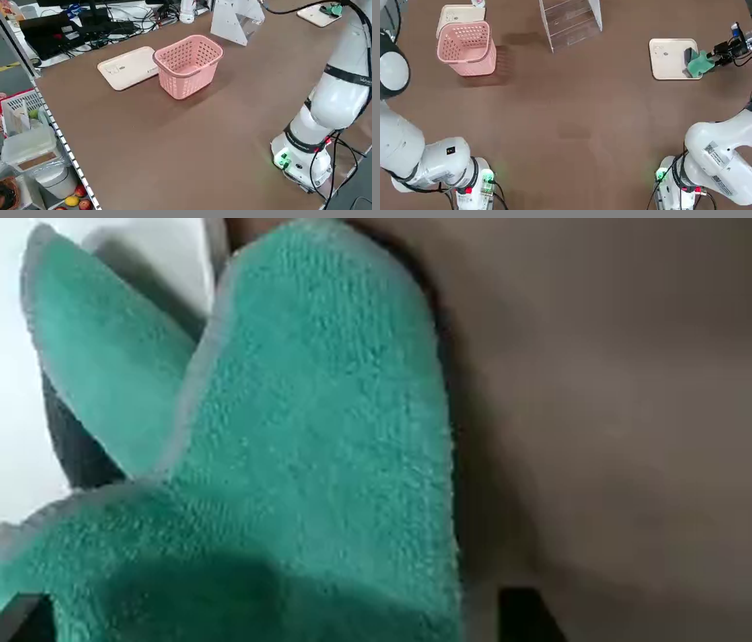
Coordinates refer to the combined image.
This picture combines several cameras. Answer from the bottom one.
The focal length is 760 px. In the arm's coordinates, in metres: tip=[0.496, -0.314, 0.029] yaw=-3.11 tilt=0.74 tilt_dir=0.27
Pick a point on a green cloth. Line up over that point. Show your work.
Green cloth: pixel (258, 502)
Going straight down, the gripper lands at: (283, 594)
Gap right in the picture ≈ -0.006 m
Gap up in the picture ≈ 0.018 m
Picture right, in the arm's axes = (cos(yaw), sin(yaw)) = (cos(-3.11), sin(-3.11)) = (-1.000, -0.032)
Picture up, in the arm's axes = (-sin(yaw), cos(yaw)) = (0.032, -1.000)
Move = gap right * picture right + gap up * picture up = -0.006 * (-1.000, -0.032) + 0.018 * (0.032, -1.000) = (0.007, -0.018) m
New position = tip + move = (0.496, -0.314) + (0.007, -0.018) = (0.503, -0.332) m
Length of the move = sqrt(0.007^2 + (-0.018)^2) = 0.019 m
Already lined up (within 0.02 m)? 0.019 < 0.02, so yes
